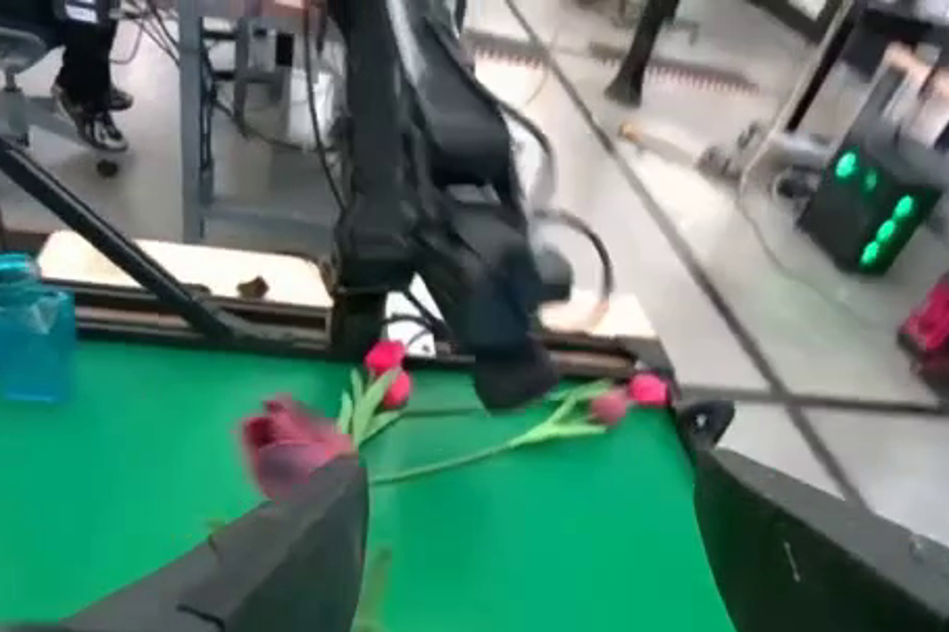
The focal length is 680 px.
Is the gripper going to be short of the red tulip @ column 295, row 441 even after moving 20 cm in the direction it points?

No.

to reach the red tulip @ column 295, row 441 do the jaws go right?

No.

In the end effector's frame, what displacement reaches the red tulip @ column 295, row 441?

Left: 6.4 cm, down: 4.5 cm, forward: 10.5 cm.

